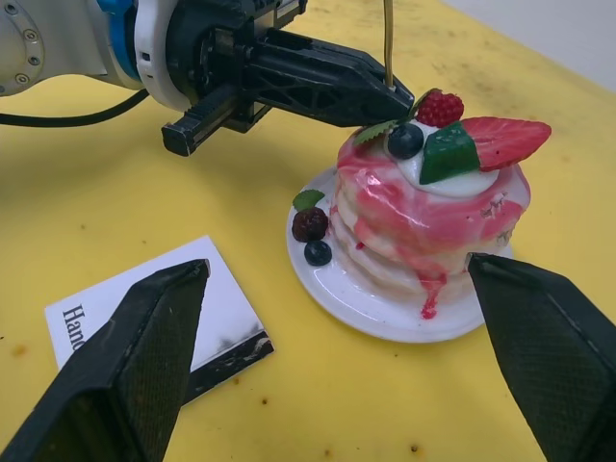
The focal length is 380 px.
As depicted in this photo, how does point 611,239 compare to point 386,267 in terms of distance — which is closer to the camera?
point 386,267

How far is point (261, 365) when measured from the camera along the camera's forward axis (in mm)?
171

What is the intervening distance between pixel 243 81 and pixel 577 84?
323 mm

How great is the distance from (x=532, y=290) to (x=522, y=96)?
30.6 centimetres

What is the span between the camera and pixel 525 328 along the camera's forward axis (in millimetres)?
76

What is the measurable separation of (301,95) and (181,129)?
5.4 centimetres

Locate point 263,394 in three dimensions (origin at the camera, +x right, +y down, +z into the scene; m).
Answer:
(-0.020, 0.073, 0.164)

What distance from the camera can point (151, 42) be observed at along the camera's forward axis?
16.2 cm

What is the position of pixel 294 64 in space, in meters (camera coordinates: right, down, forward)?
(-0.006, -0.072, 0.163)

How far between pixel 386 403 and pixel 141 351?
132mm

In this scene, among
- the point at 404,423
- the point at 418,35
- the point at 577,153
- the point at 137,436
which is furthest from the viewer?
the point at 418,35

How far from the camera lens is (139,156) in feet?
0.81

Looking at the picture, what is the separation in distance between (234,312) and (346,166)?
87 mm

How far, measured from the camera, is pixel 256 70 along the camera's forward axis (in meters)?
0.17

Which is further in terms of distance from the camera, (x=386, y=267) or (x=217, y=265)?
(x=217, y=265)

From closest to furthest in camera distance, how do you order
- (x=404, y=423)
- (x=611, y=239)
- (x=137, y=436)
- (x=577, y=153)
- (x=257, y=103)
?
(x=137, y=436) < (x=404, y=423) < (x=257, y=103) < (x=611, y=239) < (x=577, y=153)

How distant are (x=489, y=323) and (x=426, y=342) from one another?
8.8 cm

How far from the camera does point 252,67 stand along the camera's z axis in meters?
0.17

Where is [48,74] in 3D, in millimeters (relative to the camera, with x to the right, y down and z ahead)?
(-137, -82, 195)

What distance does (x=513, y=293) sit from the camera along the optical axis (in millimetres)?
80

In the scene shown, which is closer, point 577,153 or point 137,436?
point 137,436

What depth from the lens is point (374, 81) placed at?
15.7 cm

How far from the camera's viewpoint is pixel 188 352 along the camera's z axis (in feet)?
0.29
